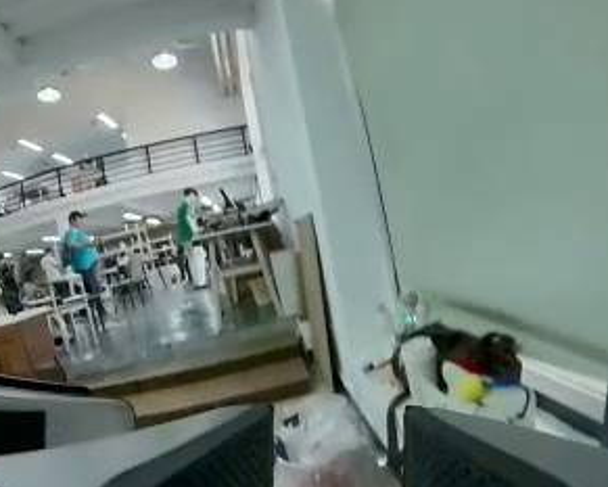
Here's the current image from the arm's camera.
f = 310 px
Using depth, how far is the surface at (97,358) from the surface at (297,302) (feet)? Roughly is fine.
6
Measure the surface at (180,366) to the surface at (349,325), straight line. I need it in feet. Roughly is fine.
5
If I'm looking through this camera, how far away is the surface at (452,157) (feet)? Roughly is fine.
2
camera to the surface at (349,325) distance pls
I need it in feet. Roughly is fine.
4
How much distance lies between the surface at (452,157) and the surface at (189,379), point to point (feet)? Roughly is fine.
7
